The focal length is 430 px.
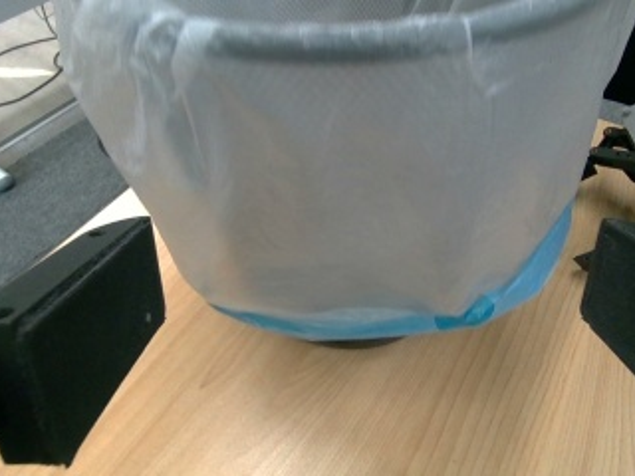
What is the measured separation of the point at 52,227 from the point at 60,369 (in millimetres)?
1426

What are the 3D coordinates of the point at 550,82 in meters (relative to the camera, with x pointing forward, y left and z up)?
(0.131, -0.074, 0.049)

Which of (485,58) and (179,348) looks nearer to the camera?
(485,58)

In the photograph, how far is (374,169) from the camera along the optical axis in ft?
0.471

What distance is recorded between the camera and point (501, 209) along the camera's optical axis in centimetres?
16.7

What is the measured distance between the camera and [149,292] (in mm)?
93

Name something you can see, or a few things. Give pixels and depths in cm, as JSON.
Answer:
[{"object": "lined bin", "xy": [352, 169], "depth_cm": 14.4}]

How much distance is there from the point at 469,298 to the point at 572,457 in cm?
17.4

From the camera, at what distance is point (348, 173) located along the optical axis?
146mm

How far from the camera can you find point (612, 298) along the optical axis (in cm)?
8.2

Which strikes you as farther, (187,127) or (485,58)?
(187,127)

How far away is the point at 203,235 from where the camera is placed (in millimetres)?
185

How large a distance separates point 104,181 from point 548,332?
4.529 feet

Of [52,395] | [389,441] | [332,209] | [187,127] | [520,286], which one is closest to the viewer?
[52,395]

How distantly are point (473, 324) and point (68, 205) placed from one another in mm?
1405

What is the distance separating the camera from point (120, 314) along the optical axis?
0.271ft

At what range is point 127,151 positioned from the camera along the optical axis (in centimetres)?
15.3

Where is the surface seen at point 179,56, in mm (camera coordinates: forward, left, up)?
(122, 38, 50)
